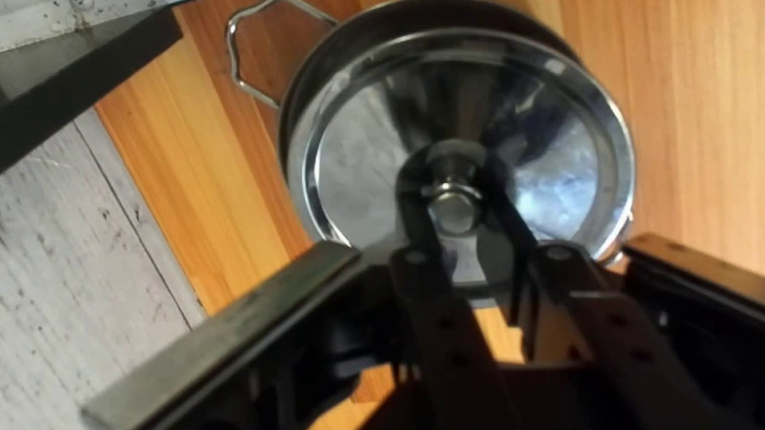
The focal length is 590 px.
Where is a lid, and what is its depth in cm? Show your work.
Location: (472, 91)
Edge pixels: (291, 132), (632, 147)
Span in pixels = √((632 − 291)² + (147 − 132)²) = 341 px
Actual span ≈ 9.5 cm
Distance = focal length × actual span / span in pixels = 590 × 9.5 / 341 = 16.4 cm
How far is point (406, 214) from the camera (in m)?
0.157
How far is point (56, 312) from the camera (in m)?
0.195
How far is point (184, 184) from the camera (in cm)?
23.6
